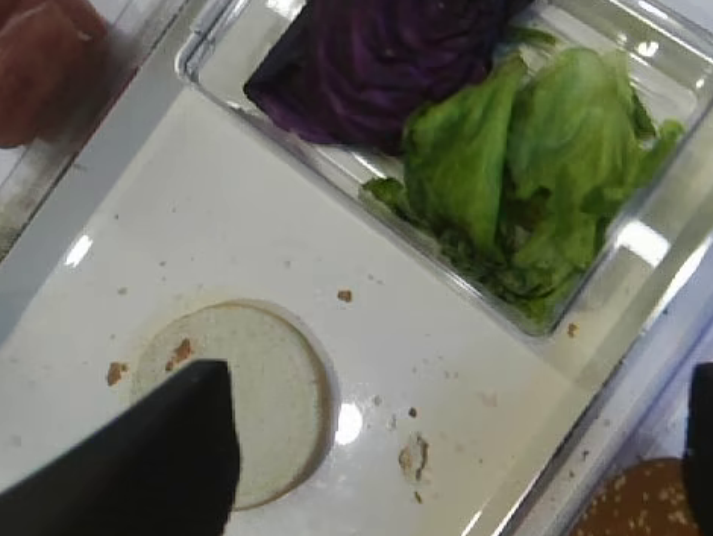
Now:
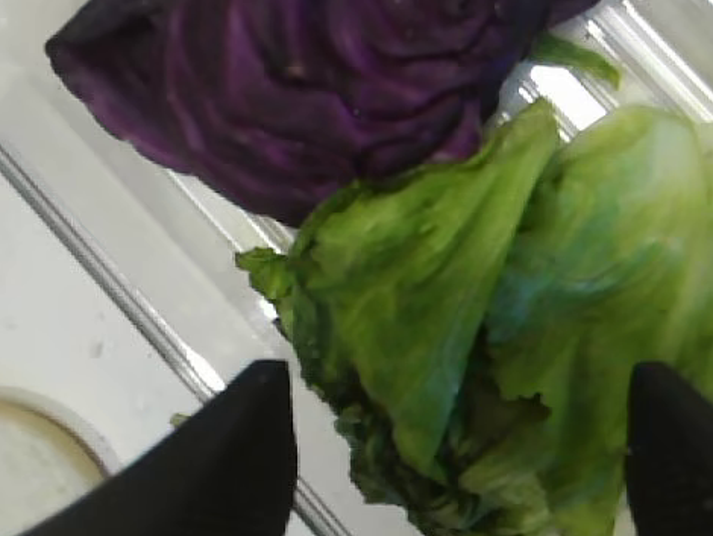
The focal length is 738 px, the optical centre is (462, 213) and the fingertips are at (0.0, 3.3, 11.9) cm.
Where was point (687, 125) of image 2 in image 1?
[595, 52]
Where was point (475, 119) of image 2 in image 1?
[482, 66]
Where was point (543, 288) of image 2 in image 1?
[533, 146]
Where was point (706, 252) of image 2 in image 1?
[616, 113]
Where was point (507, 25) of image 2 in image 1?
[488, 14]
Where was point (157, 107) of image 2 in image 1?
[306, 110]
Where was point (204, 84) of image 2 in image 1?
[341, 74]
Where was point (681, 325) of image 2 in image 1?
[611, 151]
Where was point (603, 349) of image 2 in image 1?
[570, 170]
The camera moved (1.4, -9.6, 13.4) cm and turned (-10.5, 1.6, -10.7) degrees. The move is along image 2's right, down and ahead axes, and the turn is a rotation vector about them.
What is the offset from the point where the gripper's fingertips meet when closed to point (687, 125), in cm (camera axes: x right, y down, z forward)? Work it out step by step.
In image 1: (595, 52)
Lens distortion: small
Without the rotation = (595, 52) rotated by (10.5, -1.6, 10.7) degrees = (623, -67)
Shift in y = -67 - 125 = -192 px
Pixels from centre = -67 - 213 = -280 px
Depth = (focal length * move down - pixels from centre * move ahead) / shift = (738 * (-9.6) - (-280) * 13.4) / (-192) = (-7084.8 - (-3752)) / (-192) = -3332.8 / (-192) = 17.4 cm
Right of the camera = (x - centre x) * depth / focal length = (687 - 462) * 17.4 / 738 = 5.3 cm
Down from the camera = (y - centre y) * depth / focal length = (125 - 213) * 17.4 / 738 = -2.1 cm
Offset = (right, down, depth) - fingertips = (5.3, -2.1, 17.4) - (0.0, 3.3, 11.9) = (5.3, -5.4, 5.5) cm
Between the fingers? no
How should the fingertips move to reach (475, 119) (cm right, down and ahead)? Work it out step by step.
In image 1: (482, 66)
Lens distortion: small
Without the rotation = (482, 66) rotated by (10.5, -1.6, 10.7) degrees = (503, -76)
Shift in y = -76 - 119 = -195 px
Pixels from centre = -76 - 213 = -289 px
Depth = (focal length * move down - pixels from centre * move ahead) / shift = (738 * (-9.6) - (-289) * 13.4) / (-195) = (-7084.8 - (-3872.6)) / (-195) = -3212.2 / (-195) = 16.5 cm
Right of the camera = (x - centre x) * depth / focal length = (475 - 462) * 16.5 / 738 = 0.3 cm
Down from the camera = (y - centre y) * depth / focal length = (119 - 213) * 16.5 / 738 = -2.1 cm
Offset = (right, down, depth) - fingertips = (0.3, -2.1, 16.5) - (0.0, 3.3, 11.9) = (0.3, -5.4, 4.6) cm
Between the fingers? no
